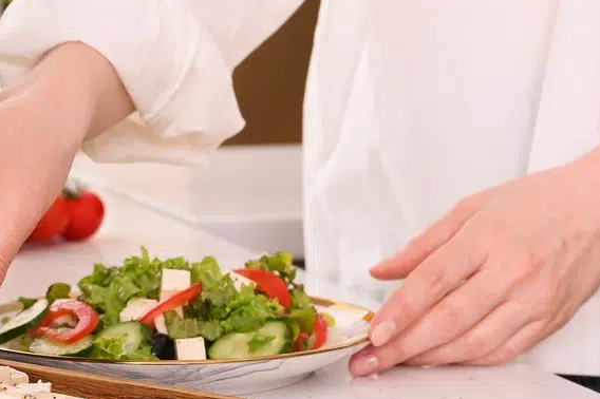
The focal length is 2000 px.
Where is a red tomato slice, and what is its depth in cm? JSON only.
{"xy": [171, 304], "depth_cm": 116.4}
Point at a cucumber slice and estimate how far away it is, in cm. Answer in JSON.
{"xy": [252, 342], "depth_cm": 114.8}
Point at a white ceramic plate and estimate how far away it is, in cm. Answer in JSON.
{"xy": [201, 371], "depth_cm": 111.2}
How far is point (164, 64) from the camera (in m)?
1.29
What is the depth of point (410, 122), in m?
1.44
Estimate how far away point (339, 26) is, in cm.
151.9
